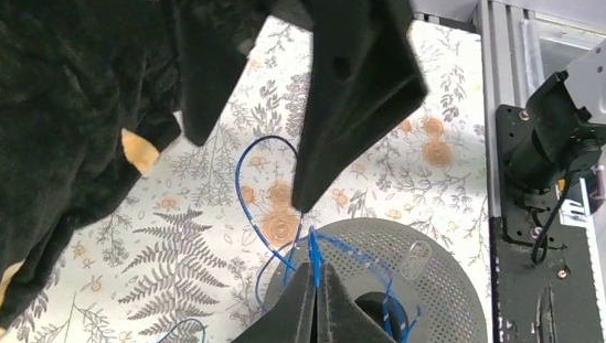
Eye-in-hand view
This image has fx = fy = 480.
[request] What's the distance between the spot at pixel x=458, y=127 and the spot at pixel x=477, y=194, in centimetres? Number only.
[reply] 9.9
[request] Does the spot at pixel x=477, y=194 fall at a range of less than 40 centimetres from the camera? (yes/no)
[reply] no
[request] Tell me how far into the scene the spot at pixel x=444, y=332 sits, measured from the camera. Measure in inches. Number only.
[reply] 15.7
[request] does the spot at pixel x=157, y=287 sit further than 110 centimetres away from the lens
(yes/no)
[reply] no
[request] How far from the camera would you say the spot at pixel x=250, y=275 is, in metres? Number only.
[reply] 0.475
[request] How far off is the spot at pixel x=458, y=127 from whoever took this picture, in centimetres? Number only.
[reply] 61.2
